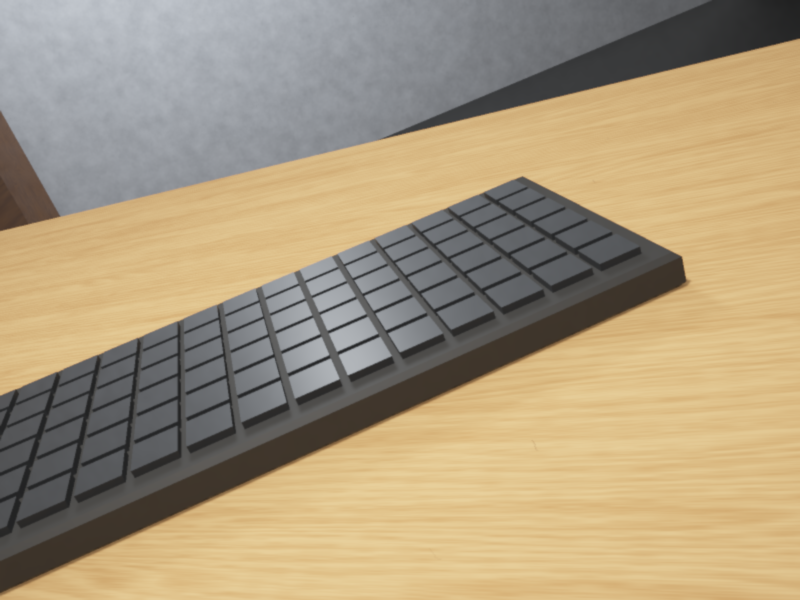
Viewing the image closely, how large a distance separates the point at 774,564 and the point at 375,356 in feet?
0.45

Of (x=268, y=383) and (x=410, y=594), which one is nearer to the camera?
(x=410, y=594)

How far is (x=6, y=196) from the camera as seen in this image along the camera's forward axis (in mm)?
1182

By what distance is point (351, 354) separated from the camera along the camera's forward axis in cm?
26.3

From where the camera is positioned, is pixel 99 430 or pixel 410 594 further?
pixel 99 430

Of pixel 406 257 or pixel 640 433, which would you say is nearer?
pixel 640 433

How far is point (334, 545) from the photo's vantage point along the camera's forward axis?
20.8 centimetres

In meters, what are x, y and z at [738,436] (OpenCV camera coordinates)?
(0.087, 0.035, 0.194)

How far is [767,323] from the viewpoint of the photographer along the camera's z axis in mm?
231

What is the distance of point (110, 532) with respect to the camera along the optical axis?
238 mm

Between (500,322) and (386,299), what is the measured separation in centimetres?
5.5

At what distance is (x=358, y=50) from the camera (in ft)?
10.57

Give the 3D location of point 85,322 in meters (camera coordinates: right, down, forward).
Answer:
(-0.182, 0.013, 0.436)

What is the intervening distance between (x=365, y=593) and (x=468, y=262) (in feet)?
0.47

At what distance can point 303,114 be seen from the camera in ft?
10.64

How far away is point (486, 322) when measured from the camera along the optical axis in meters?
0.26

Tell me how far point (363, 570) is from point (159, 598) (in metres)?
0.06
